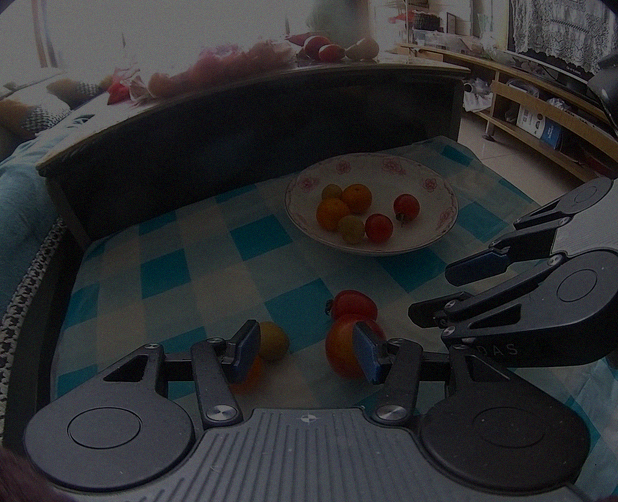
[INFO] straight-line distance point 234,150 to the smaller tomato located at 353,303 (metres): 0.239
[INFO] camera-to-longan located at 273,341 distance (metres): 0.193
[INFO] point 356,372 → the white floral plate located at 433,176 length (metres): 0.240
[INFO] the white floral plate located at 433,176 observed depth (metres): 0.298
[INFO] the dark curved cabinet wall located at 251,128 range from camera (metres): 0.312
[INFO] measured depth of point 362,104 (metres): 0.340
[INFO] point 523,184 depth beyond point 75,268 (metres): 0.518
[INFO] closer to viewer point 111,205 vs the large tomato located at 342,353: large tomato located at 342,353
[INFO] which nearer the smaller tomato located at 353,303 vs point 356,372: point 356,372
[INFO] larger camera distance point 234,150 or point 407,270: point 234,150
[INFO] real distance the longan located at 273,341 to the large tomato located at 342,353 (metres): 0.052
